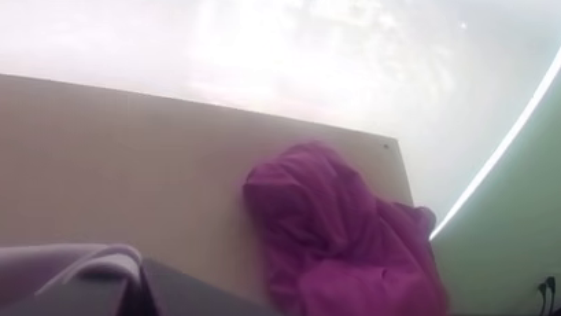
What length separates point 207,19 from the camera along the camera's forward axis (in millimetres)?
664

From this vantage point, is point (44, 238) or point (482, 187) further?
point (482, 187)

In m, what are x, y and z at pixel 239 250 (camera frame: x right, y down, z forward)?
(-0.038, 0.088, 0.446)

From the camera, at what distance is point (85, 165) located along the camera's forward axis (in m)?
0.458

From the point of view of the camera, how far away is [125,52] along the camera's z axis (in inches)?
27.48

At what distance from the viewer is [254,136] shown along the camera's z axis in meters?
0.553

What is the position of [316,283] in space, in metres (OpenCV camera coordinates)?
(0.034, 0.106, 0.395)

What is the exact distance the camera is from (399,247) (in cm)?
43.7

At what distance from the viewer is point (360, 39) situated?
690 mm

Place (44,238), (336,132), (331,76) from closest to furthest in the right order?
(44,238), (336,132), (331,76)

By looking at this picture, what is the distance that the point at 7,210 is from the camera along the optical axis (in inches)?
15.49

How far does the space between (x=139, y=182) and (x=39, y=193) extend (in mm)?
103

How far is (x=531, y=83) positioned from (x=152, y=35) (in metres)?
0.644

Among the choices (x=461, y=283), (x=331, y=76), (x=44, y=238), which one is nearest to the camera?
(x=44, y=238)

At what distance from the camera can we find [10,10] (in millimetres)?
623

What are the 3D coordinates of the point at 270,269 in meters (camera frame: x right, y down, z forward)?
(-0.006, 0.103, 0.434)

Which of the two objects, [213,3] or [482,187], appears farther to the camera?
[482,187]

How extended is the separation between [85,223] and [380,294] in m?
0.276

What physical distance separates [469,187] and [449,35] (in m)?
0.379

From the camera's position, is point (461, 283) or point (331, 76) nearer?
point (331, 76)

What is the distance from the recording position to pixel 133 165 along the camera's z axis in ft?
1.562

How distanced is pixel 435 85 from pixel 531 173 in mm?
327

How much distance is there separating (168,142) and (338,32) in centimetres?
32.0
